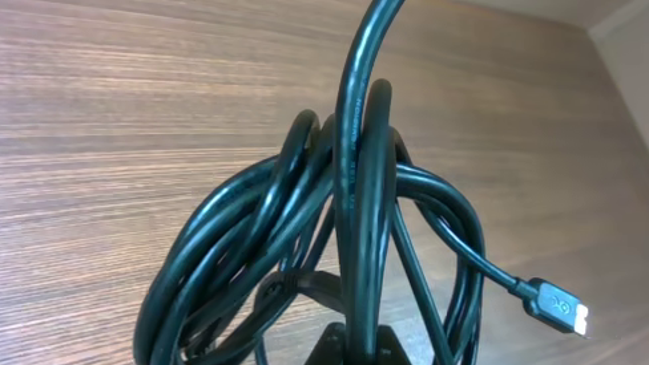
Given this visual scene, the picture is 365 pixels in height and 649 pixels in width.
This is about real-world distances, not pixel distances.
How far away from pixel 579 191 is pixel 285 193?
580mm

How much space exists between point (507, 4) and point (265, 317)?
27.74 inches

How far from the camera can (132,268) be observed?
307 mm

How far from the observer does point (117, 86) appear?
358mm

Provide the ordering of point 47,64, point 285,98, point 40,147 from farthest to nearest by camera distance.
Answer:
point 285,98
point 47,64
point 40,147

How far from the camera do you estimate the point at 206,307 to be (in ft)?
0.344

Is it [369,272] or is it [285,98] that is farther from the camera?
[285,98]

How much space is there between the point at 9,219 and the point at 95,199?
0.159 feet

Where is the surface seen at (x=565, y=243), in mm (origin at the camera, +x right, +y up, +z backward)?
(298, -75, -504)

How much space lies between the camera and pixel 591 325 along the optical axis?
0.463 m

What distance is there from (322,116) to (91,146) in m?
0.199

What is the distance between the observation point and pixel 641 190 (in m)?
0.629

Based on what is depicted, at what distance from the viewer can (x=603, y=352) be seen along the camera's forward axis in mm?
454

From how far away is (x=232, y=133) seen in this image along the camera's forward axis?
383 millimetres

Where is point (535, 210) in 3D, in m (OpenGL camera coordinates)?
(0.258, -0.034, -0.505)

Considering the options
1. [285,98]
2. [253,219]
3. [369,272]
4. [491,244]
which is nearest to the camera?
[369,272]

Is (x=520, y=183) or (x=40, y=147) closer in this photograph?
(x=40, y=147)

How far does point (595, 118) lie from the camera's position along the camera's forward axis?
0.656 metres

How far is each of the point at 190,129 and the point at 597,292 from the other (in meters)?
0.491

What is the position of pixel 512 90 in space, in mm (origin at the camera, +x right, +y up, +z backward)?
(265, 129, -589)

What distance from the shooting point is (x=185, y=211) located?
338 millimetres

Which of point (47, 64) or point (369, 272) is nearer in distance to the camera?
point (369, 272)

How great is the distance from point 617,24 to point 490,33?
0.309m
